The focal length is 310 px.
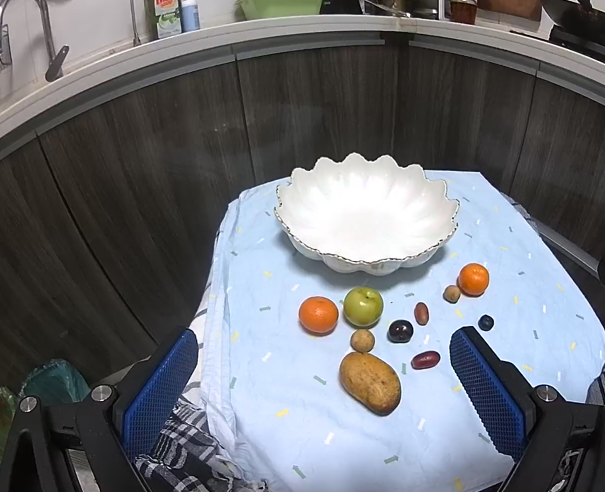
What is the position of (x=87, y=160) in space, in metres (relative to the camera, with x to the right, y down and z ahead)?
(-0.388, -0.148, 0.438)

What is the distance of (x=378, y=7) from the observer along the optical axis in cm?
94.8

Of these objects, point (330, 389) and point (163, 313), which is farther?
point (163, 313)

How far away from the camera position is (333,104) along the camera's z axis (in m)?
0.66

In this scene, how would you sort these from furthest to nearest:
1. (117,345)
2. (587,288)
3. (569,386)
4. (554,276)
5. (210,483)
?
(117,345) → (587,288) → (554,276) → (569,386) → (210,483)

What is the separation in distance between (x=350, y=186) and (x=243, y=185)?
0.24 metres

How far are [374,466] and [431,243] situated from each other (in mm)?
311

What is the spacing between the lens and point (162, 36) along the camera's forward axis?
27.27 inches

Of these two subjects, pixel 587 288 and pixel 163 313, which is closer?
pixel 587 288

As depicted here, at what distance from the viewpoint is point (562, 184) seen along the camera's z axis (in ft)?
1.46

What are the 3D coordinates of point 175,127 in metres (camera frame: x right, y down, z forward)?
(-0.238, -0.215, 0.505)

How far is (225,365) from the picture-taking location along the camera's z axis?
0.33 meters

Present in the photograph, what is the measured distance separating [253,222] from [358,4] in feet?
3.41

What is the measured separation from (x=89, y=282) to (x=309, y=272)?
1.618 feet

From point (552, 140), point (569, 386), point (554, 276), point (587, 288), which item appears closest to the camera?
point (569, 386)

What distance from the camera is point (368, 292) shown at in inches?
13.80

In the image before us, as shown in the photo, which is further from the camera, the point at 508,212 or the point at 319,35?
the point at 319,35

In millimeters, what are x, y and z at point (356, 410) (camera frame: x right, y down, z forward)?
(52, 168, 278)

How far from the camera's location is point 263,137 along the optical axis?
0.62 metres

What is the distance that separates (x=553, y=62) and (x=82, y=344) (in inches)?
46.90

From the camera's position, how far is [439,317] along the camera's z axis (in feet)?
1.17

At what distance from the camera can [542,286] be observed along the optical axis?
35.5cm

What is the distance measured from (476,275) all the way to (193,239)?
0.56 meters
